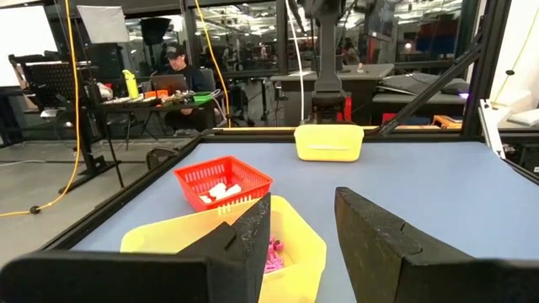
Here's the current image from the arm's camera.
1. Looking at the yellow bin at (x=328, y=142), how wide is it in cm? Just the number.
8.9
2. What is the real-world size of the yellow bin at (x=328, y=142) at its longest in cm? Just the number.
14.3
3. Which object, the yellow bin at (x=328, y=142) or the red slotted plastic basket, has more distance to the camera?
yellow bin
4. Distance between the red slotted plastic basket at (x=225, y=169) and the yellow bin at (x=328, y=142) please
(Unit: cm) Just the number.
25.5
